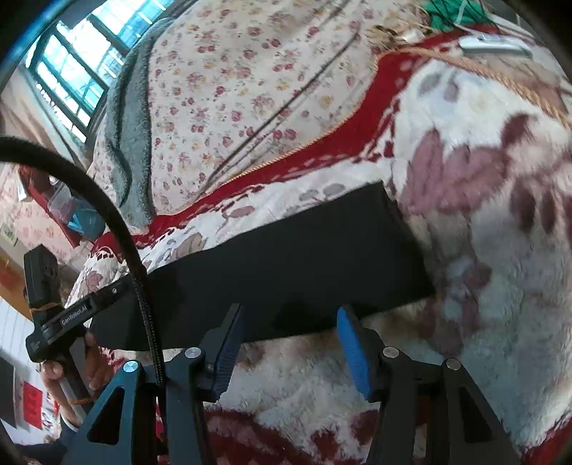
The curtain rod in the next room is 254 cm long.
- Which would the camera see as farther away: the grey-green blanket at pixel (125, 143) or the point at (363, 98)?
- the grey-green blanket at pixel (125, 143)
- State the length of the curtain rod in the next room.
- 254 cm
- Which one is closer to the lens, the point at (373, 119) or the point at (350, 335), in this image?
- the point at (350, 335)
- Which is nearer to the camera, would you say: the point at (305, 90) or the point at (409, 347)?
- the point at (409, 347)
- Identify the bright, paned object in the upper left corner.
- It is a window with dark frames.
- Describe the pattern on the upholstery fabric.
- It has a floral pattern in reds and muted purples on a pale background.
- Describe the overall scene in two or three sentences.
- A dark piece of cloth lies across upholstered furniture covered in floral fabric, with a knitted grey-green textile draped over the back. Black gripper jaws reach in from the bottom, and a hand holds another black gripper device at the left. A window lets in light at the upper left.
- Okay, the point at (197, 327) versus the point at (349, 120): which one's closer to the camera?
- the point at (197, 327)
